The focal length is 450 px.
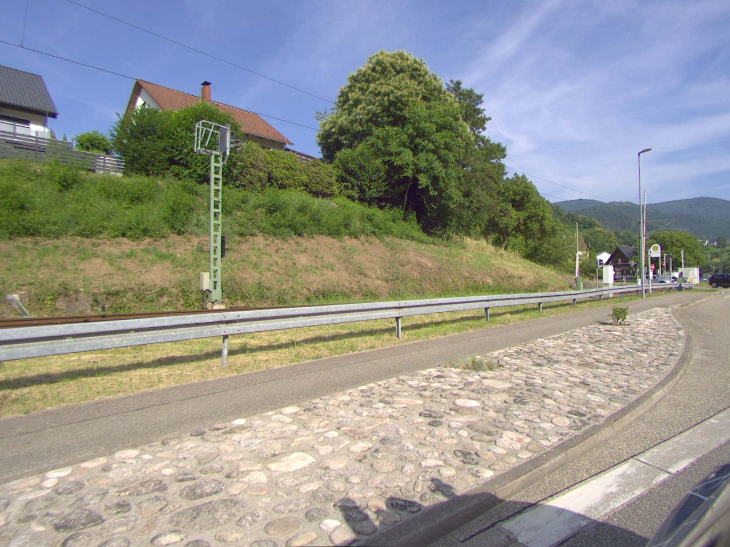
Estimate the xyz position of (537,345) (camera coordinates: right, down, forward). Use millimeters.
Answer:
(3159, 1280, 8543)

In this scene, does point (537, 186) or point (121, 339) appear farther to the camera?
point (537, 186)

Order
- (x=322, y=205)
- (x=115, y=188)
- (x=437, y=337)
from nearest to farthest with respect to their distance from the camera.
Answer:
(x=437, y=337)
(x=115, y=188)
(x=322, y=205)

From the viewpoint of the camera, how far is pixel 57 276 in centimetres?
1498

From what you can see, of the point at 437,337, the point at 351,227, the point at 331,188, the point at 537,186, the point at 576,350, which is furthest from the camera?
the point at 537,186

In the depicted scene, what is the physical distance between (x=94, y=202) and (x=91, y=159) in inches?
187

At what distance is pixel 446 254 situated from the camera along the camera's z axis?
32961 millimetres

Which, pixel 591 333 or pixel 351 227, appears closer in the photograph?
pixel 591 333

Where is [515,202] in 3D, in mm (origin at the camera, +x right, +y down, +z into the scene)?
(15743, -7234, 48515)

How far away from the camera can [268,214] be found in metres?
24.8

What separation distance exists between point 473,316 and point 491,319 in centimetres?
66

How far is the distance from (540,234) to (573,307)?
31.7 meters

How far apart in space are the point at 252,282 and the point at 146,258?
4457 mm

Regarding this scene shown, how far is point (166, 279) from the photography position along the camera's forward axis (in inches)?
684

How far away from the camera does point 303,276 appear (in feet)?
72.5

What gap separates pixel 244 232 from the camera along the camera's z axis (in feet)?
75.5

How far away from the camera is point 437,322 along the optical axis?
11.5 m

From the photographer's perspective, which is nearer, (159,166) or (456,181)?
(159,166)

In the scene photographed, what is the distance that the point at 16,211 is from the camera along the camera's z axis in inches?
654

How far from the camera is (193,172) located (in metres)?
25.1

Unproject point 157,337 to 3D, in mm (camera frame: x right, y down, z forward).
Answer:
(-2549, 755, 5433)

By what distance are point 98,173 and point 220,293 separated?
10.7m

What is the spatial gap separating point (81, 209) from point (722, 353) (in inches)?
845
